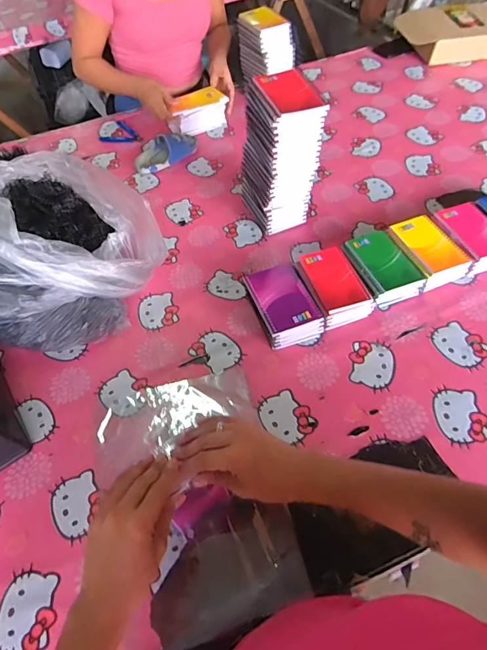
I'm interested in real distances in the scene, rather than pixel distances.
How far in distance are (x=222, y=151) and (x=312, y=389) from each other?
69.8 cm

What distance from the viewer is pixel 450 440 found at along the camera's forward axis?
2.159 feet

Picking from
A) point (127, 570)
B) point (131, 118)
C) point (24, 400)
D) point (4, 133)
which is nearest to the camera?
point (127, 570)

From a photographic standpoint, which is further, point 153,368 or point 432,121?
point 432,121

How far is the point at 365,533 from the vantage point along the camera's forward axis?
586 mm

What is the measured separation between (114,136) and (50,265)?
2.128ft

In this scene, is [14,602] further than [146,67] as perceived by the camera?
No

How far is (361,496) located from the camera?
0.469 m

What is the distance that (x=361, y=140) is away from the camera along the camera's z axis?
1.080 metres

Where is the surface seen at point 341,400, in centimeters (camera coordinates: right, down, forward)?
(15.5, 11.9, 69.4)

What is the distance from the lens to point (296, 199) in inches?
32.76

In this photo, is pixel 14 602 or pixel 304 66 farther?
pixel 304 66

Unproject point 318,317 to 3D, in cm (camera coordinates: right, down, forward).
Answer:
(12.5, -1.4, 71.4)

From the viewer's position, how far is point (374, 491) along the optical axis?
1.540 ft

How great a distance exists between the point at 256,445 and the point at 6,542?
39.8cm

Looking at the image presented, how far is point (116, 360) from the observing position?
2.409 ft

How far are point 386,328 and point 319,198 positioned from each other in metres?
0.358

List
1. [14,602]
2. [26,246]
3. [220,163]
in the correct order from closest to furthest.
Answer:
[14,602] → [26,246] → [220,163]

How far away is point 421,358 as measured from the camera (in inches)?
28.64

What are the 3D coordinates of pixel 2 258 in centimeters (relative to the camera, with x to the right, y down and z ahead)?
(-37.6, -10.3, 62.3)

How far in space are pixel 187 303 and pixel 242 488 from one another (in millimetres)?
415

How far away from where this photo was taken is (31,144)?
1099 mm

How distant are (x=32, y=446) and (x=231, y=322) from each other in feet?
1.255
